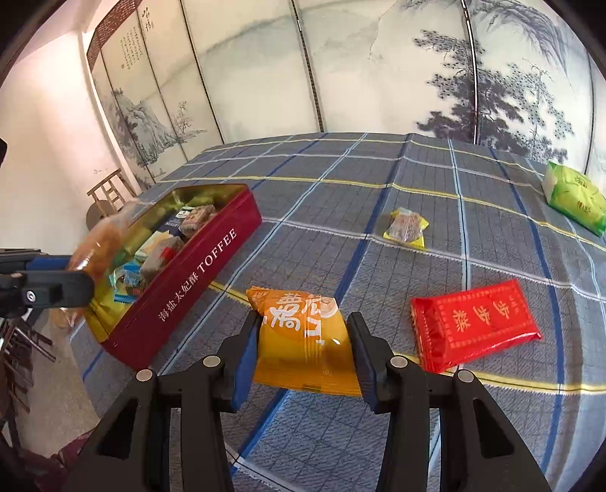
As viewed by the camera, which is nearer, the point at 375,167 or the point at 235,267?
the point at 235,267

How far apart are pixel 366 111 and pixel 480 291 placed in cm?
65.5

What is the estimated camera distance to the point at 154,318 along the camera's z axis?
168 millimetres

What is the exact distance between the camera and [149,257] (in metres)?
0.24

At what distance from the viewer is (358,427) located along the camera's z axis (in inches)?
4.29

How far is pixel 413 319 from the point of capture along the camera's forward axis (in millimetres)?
151

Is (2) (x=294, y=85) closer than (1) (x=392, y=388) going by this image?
No

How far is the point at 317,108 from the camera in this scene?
0.66 meters

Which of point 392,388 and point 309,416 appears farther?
point 309,416

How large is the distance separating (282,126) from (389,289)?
2.594 ft

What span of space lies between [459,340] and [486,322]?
0.091 feet

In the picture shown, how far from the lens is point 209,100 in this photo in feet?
2.62

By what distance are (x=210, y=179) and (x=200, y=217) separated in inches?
9.09

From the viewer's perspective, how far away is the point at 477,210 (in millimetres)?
224

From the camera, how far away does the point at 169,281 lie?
7.06 inches

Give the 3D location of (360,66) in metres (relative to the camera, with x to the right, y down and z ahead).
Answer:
(0.164, -0.549, 0.493)

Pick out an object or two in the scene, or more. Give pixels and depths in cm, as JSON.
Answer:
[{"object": "tablecloth", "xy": [378, 197], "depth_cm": 27.9}, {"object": "orange packet", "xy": [303, 340], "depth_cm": 9.4}]

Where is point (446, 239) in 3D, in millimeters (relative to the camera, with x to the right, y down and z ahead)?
(144, -17, 203)
